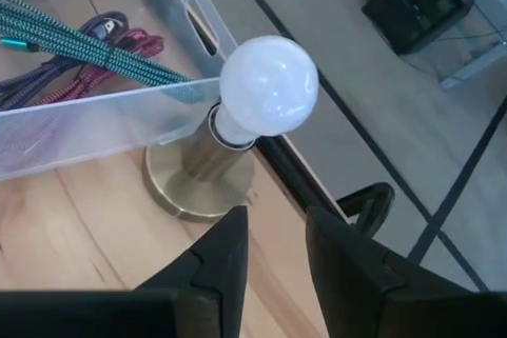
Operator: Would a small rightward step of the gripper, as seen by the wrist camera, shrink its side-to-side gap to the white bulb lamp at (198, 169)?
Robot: no
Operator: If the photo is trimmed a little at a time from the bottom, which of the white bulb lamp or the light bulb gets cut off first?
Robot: the white bulb lamp
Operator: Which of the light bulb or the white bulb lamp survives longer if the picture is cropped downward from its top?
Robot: the white bulb lamp
